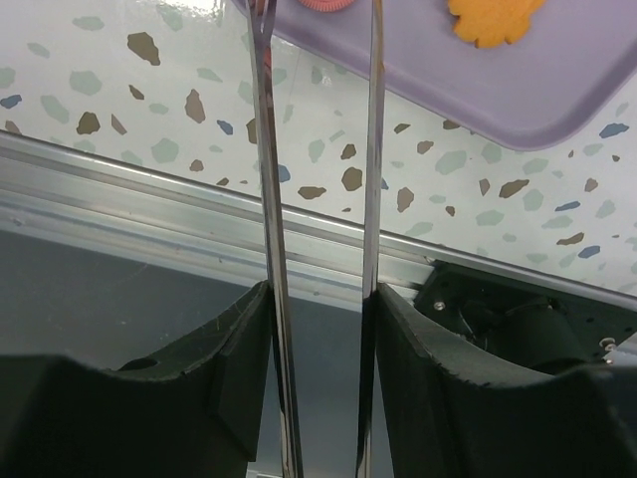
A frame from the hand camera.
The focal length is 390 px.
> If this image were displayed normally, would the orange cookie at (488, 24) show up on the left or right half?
right
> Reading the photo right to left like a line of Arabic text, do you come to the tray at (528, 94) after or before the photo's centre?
before
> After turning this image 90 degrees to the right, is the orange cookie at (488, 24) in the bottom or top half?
bottom
